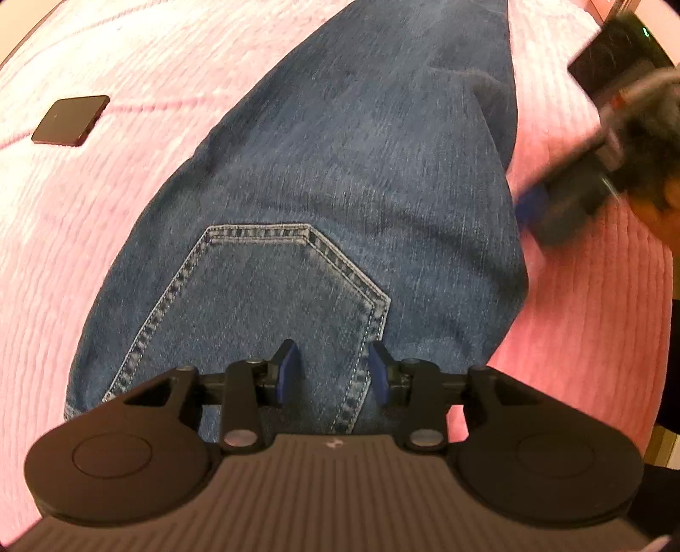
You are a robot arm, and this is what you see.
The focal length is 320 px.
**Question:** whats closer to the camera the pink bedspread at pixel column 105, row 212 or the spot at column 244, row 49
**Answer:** The pink bedspread at pixel column 105, row 212

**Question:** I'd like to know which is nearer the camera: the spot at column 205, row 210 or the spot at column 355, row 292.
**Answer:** The spot at column 355, row 292

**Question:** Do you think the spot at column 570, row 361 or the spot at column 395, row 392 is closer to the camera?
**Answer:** The spot at column 395, row 392

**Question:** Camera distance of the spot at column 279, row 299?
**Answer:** 16.8 centimetres

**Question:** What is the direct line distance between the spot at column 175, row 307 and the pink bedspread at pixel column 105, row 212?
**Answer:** 15.0 centimetres

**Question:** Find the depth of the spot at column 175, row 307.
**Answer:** 17.1 centimetres

